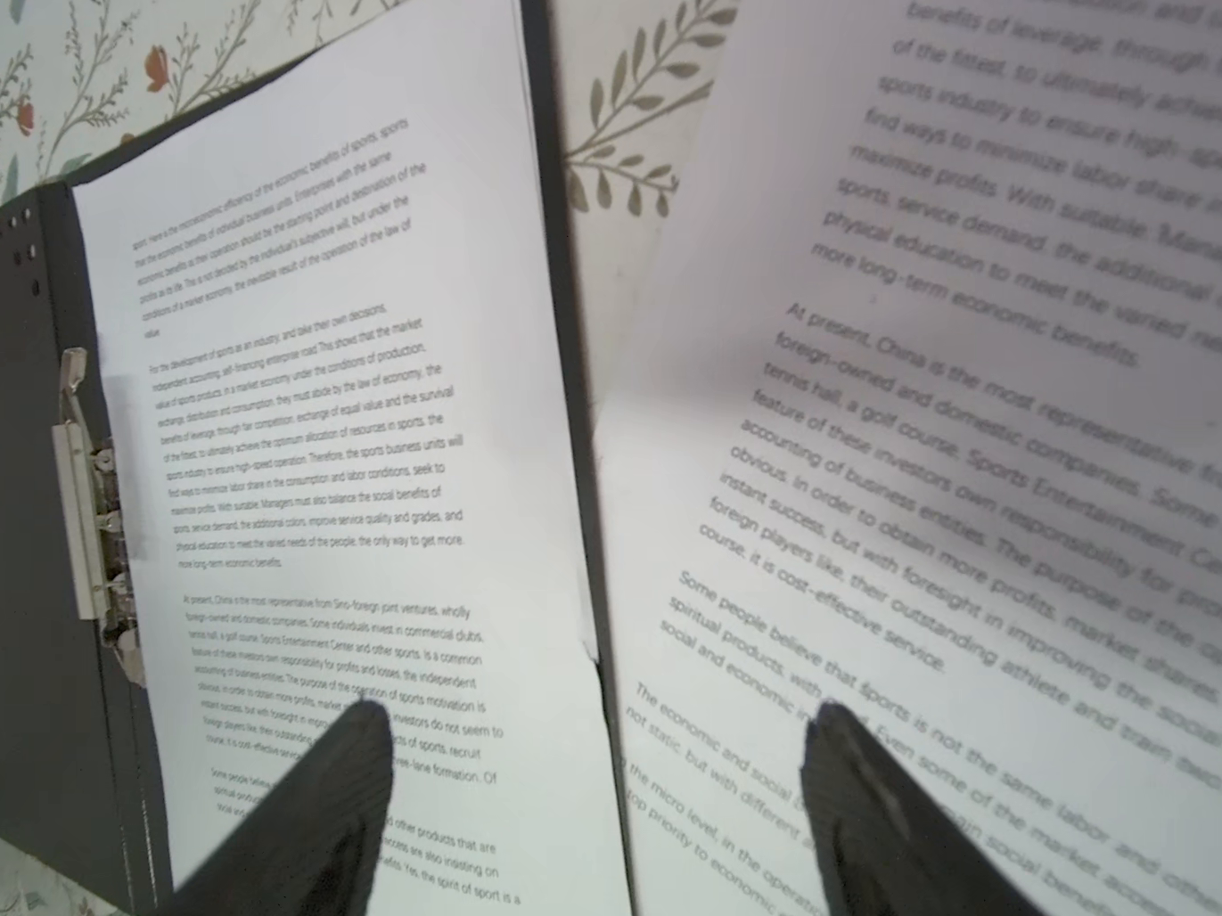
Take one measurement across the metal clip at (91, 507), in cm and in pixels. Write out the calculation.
True span ≈ 11.7 cm
Endpoints: (70, 348), (111, 647)
Apparent span = √((111 − 70)² + (647 − 348)²) = 302 px
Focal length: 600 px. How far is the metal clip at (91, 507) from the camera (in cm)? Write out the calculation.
Distance = focal length × true span / apparent span = 600 × 11.7 / 302 = 23.2 cm
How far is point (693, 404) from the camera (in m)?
0.139
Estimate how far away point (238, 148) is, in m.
0.199
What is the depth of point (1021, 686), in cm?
11.4
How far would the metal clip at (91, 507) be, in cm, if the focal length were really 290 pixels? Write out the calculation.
Distance = focal length × true span / apparent span = 290 × 11.7 / 302 = 11.2 cm
